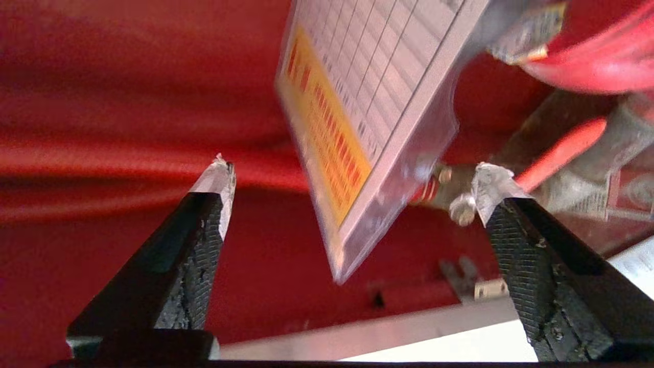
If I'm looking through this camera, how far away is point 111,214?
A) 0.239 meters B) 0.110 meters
A)
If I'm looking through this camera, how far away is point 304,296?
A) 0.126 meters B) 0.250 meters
B)
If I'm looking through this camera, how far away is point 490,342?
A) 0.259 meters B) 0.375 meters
A)
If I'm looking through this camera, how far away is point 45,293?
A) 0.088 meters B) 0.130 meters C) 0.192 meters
C)
